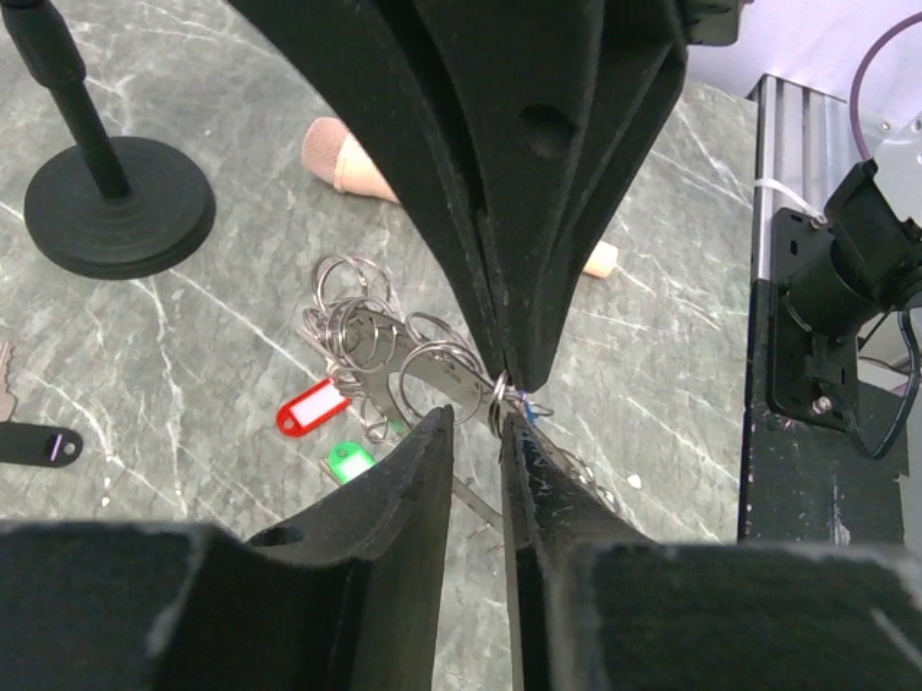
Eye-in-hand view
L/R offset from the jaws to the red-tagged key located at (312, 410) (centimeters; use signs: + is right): -11
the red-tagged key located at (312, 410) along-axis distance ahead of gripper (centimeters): 13
